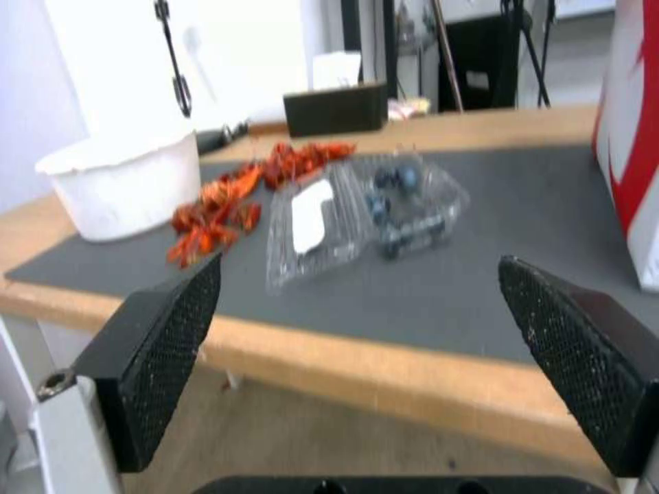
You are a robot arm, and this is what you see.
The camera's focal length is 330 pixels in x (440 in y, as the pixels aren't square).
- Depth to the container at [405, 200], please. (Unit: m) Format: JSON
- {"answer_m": 0.428}
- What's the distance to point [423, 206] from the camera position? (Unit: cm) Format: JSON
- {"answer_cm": 39.9}
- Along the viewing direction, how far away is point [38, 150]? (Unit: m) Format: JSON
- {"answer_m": 1.054}
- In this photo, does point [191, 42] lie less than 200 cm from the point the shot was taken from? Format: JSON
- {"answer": true}
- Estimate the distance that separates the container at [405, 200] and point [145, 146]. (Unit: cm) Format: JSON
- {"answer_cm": 48.2}
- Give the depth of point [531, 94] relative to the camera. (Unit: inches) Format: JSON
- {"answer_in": 89.8}
